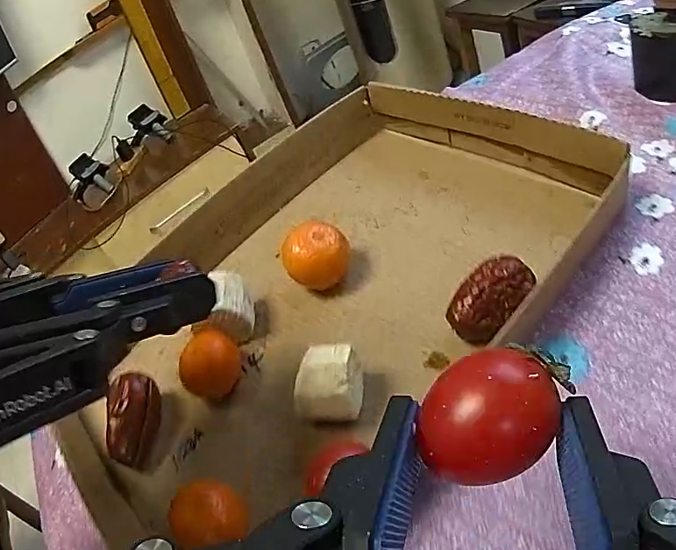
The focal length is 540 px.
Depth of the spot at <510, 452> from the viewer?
Approx. 95 millimeters
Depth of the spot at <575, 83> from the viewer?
Approx. 349 millimeters
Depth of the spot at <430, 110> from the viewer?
Approx. 337 millimeters
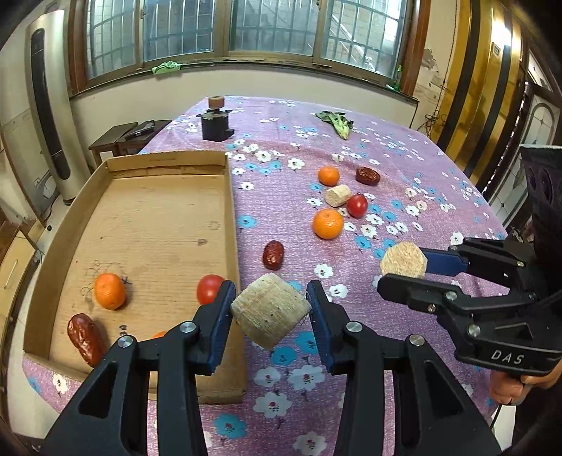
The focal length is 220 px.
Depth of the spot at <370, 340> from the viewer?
Approx. 68 millimeters
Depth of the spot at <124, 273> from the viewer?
Approx. 179 millimeters
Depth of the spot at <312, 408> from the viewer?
Approx. 120 millimeters
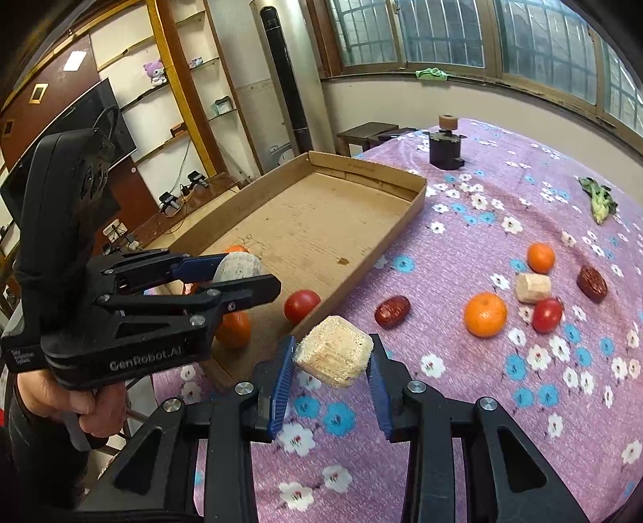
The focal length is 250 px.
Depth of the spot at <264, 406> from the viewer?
Approx. 71 millimeters
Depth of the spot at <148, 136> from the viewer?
Approx. 1266 millimeters
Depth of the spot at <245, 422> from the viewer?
Approx. 66 millimeters
